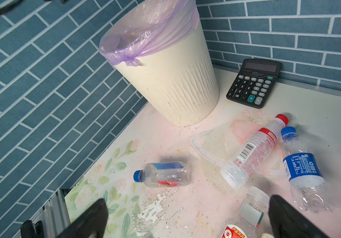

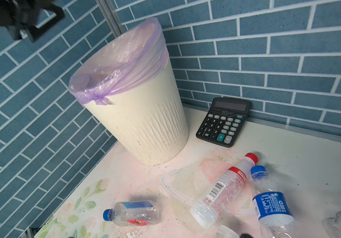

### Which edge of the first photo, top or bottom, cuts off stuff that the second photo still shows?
Top.

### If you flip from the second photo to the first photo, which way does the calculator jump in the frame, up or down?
Up.

